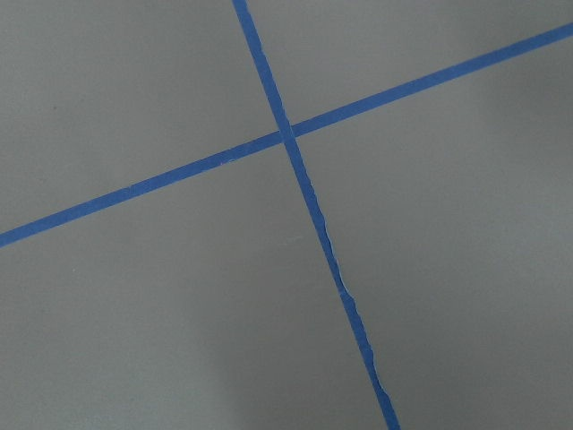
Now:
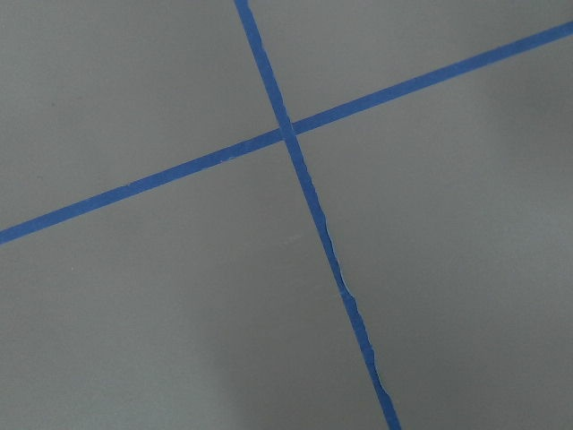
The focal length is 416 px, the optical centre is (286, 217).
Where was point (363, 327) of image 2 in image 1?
[361, 327]
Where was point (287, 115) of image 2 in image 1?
[287, 117]
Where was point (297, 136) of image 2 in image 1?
[296, 138]
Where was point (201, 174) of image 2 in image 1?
[202, 176]
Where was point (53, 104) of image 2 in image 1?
[55, 107]
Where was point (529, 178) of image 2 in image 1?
[526, 180]
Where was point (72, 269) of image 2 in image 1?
[74, 270]
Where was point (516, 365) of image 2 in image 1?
[513, 365]
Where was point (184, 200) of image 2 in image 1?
[185, 202]
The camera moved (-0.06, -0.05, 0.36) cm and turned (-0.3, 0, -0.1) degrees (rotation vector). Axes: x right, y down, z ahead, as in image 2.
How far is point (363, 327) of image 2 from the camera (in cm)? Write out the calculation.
Same point in image 1: (361, 327)
Lens distortion: small
Corrected for the turn = (361, 327) rotated by (0.3, 0, 0.1) degrees = (361, 325)
Parallax in x = 361 - 363 = -2 px, too small to triangulate
Depth by eye ≈ 34.6 cm
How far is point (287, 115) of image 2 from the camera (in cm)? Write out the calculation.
Same point in image 1: (287, 117)
Lens distortion: small
Corrected for the turn = (287, 117) rotated by (0.3, 0, 0.1) degrees = (287, 115)
Parallax in x = 287 - 287 = 0 px, too small to triangulate
Depth by eye ≈ 33.0 cm
